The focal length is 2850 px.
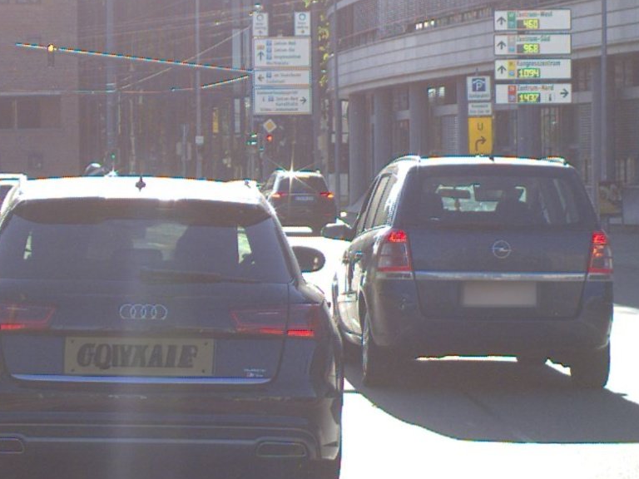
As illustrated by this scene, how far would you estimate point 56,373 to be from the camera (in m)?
11.6

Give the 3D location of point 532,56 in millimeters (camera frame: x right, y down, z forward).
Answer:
(4932, -4220, 66108)

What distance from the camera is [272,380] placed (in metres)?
11.6

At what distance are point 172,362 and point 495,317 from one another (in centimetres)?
765

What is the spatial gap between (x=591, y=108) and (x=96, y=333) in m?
55.1

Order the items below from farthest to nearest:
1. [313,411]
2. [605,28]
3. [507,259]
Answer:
1. [605,28]
2. [507,259]
3. [313,411]

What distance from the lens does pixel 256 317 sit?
38.5ft

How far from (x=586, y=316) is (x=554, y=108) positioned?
4744 centimetres

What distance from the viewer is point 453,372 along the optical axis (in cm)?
1989

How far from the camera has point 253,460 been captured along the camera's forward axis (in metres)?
11.5

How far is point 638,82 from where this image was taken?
236 ft

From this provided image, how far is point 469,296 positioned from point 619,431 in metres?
1.89

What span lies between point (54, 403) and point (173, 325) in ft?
1.90

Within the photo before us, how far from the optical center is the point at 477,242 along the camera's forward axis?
18918mm

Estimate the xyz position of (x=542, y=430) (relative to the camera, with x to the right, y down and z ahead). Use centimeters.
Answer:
(138, 117, 1761)

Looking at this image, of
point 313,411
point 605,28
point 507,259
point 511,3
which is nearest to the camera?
point 313,411

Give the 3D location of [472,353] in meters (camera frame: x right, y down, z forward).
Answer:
(1.02, 0.76, 19.06)

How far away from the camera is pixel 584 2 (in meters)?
73.7

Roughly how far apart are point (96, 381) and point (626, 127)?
61.4 meters

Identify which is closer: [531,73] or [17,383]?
[17,383]

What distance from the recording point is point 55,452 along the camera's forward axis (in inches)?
455

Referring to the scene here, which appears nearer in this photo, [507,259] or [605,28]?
[507,259]
